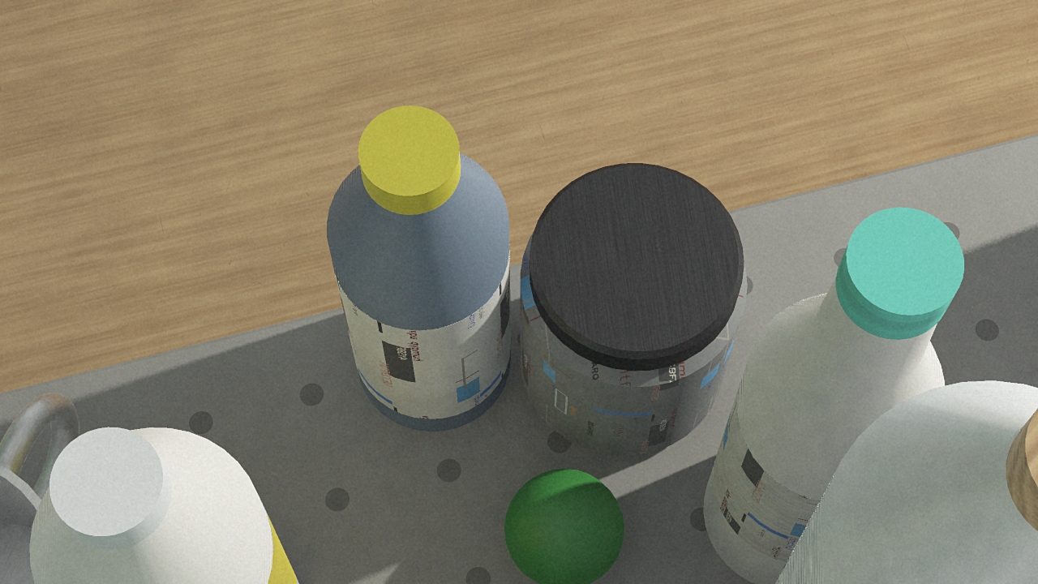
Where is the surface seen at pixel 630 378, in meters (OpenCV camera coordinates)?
(0.037, 0.029, 0.612)

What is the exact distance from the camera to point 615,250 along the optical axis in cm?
61.1

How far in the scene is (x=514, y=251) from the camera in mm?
1572

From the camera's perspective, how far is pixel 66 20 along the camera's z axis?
1.66 metres

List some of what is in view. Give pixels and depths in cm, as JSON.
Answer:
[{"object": "jar", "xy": [629, 307], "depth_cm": 60.3}]

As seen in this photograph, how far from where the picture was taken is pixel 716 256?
0.61 metres

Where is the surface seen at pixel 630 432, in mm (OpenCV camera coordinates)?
(40, 50, 658)

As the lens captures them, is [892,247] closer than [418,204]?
Yes

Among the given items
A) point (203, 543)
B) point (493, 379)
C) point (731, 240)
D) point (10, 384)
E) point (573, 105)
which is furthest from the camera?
point (573, 105)

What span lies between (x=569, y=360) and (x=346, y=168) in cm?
101.0

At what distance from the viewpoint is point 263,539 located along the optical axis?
53.9cm

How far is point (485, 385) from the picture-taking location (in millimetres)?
669

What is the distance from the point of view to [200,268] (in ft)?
5.14

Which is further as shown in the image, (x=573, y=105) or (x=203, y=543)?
(x=573, y=105)

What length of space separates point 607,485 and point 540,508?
0.172 ft

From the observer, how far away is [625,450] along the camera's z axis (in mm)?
677

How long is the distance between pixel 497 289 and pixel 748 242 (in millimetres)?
156

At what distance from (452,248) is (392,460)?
14.5 centimetres
